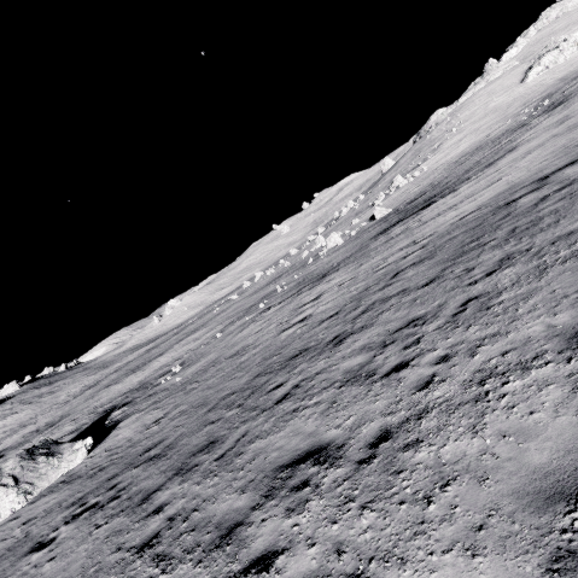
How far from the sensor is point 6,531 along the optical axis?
13127 mm

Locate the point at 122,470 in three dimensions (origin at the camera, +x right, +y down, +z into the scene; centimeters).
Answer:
(-551, 599, 1225)

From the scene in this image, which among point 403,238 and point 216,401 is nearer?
point 216,401

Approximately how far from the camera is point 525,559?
325cm

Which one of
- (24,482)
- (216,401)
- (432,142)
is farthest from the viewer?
(432,142)

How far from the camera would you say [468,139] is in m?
52.5

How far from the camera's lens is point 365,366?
8.47 meters

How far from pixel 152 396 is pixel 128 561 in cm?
1704

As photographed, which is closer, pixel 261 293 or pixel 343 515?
pixel 343 515

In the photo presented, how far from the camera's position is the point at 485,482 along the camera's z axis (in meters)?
4.13

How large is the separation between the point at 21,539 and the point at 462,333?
14252 millimetres

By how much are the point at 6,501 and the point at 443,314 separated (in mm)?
18265

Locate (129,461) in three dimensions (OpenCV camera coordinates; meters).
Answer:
(-5.47, 5.93, 12.75)

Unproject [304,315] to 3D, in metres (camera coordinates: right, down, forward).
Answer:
(0.66, 1.24, 17.50)

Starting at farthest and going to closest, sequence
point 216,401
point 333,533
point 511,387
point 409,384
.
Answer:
point 216,401 → point 409,384 → point 511,387 → point 333,533

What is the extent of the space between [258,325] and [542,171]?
1527cm

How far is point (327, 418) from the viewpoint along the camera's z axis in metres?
7.30

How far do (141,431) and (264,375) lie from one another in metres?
7.38

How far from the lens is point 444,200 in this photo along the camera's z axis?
24.7m

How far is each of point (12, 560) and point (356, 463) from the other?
438 inches

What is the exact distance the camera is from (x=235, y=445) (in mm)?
8592

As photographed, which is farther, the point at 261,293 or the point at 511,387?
the point at 261,293

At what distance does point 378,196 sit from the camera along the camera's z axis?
59.6 m
